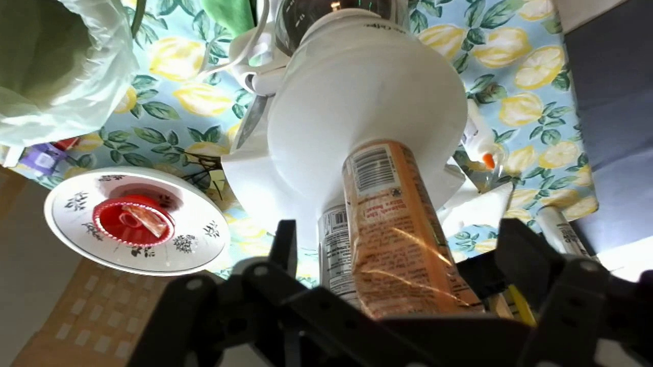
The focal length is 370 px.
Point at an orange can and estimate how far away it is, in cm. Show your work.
Pixel: (387, 230)
Endpoints: (351, 260), (437, 221)
Size in pixels = √((437 - 351)² + (260 - 221)²) = 94 px
Real size ≈ 5.8 cm
Distance = focal length × real size / size in pixels = 370 × 5.8 / 94 = 22.8 cm
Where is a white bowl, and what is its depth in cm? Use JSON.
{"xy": [66, 230], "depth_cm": 72.3}
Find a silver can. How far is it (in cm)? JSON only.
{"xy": [334, 244], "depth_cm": 31.0}
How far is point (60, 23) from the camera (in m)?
0.419
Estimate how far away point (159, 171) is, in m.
0.650
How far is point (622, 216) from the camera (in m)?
2.004
